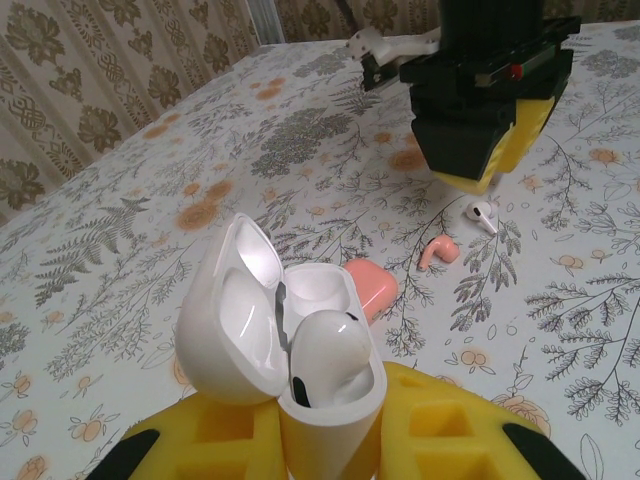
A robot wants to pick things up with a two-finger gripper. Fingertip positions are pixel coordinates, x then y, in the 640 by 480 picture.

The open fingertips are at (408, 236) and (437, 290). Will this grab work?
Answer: No

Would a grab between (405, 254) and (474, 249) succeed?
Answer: Yes

